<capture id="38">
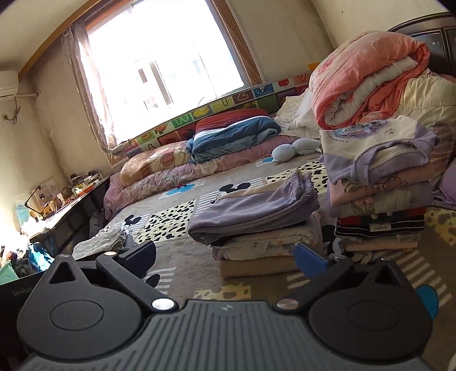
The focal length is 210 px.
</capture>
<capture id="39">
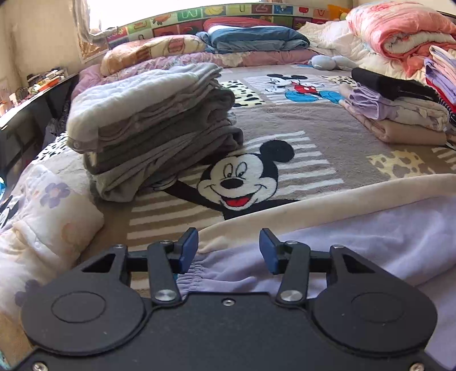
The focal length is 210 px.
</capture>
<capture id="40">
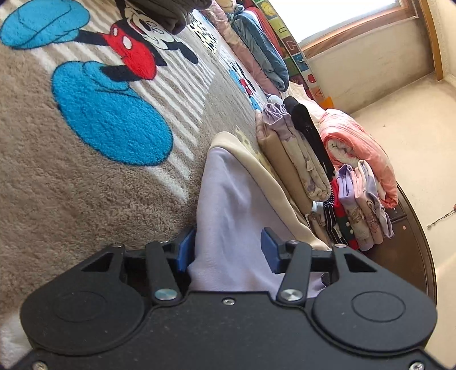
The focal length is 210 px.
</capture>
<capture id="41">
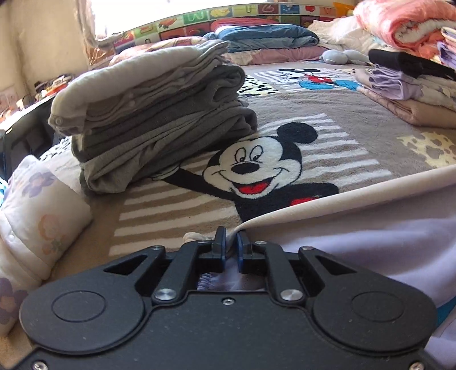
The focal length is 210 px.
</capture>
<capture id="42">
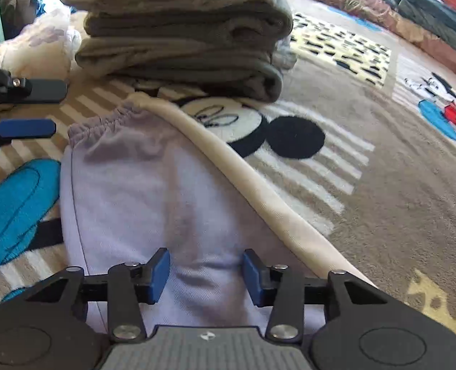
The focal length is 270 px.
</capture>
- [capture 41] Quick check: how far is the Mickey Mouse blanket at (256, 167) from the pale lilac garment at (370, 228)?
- About 0.136 m
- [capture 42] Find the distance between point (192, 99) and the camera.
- About 0.269 m
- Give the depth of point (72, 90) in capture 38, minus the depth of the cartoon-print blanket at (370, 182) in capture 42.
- 1.302 m
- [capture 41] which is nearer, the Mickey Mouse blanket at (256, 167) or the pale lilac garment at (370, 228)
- The pale lilac garment
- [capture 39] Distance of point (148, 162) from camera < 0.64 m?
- Yep
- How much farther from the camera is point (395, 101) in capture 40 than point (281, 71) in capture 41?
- 0.823 m
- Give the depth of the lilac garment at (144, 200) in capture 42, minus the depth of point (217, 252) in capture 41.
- 0.073 m
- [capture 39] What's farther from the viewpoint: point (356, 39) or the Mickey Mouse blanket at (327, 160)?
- Point (356, 39)
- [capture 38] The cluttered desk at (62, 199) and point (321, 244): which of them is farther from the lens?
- The cluttered desk at (62, 199)
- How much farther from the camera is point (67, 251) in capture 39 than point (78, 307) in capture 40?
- 0.144 m
